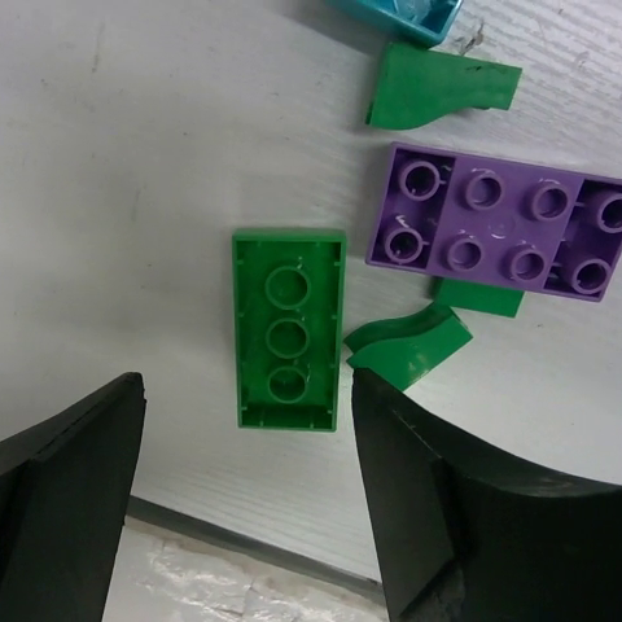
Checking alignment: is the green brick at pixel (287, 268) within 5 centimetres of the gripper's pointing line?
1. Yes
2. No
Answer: 1
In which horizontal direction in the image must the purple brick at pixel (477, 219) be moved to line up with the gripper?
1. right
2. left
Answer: 2
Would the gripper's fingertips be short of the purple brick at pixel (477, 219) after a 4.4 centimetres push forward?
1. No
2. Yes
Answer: 1
